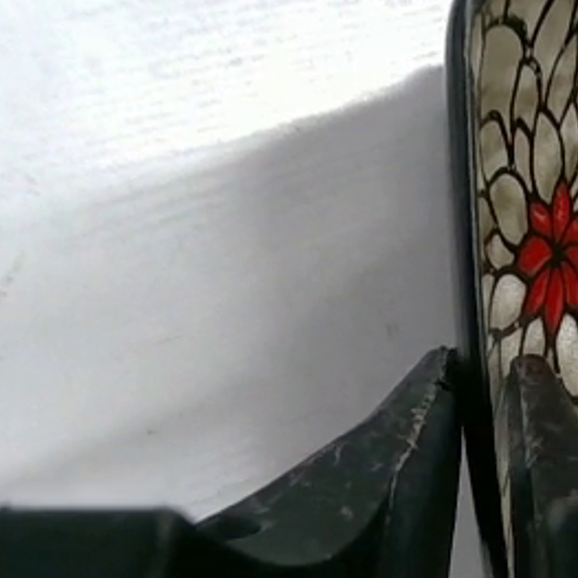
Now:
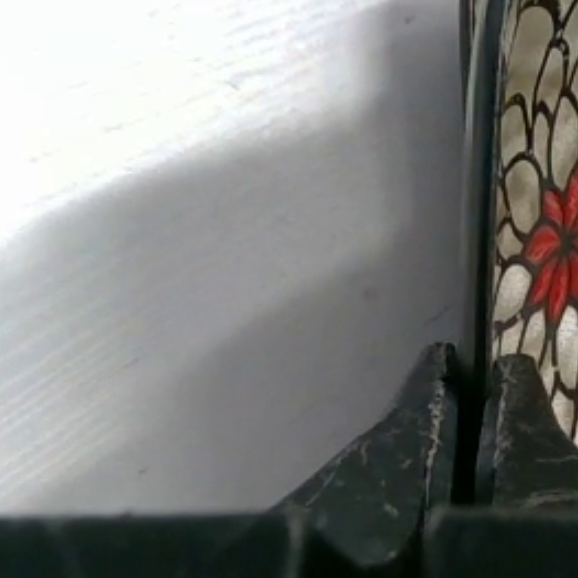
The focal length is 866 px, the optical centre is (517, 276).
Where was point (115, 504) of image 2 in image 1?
[123, 452]
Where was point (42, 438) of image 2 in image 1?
[76, 386]
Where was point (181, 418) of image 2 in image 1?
[193, 396]
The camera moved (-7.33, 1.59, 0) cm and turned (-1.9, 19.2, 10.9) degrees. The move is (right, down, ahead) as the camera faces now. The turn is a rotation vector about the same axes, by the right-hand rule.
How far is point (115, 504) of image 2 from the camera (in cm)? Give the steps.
Match in image 1: (123, 452)
Lens distortion: small
Corrected for the turn = (123, 452) rotated by (1.9, -19.2, -10.9) degrees = (-248, 581)
Parallax in x = -248 - 115 = -363 px
Pixels from centre = -248 - 517 = -765 px
Depth = (focal length * move right - pixels from centre * move ahead) / parallax = (866 * (-7.33) - (-765) * 0) / (-363) = (-6347.78 - 0) / (-363) = -6347.78 / (-363) = 17.5 cm
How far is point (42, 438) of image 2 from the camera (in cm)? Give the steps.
Match in image 1: (76, 386)
Lens distortion: small
Corrected for the turn = (76, 386) rotated by (1.9, -19.2, -10.9) degrees = (-340, 519)
Parallax in x = -340 - 42 = -382 px
Pixels from centre = -340 - 517 = -857 px
Depth = (focal length * move right - pixels from centre * move ahead) / parallax = (866 * (-7.33) - (-857) * 0) / (-382) = (-6347.78 - 0) / (-382) = -6347.78 / (-382) = 16.6 cm
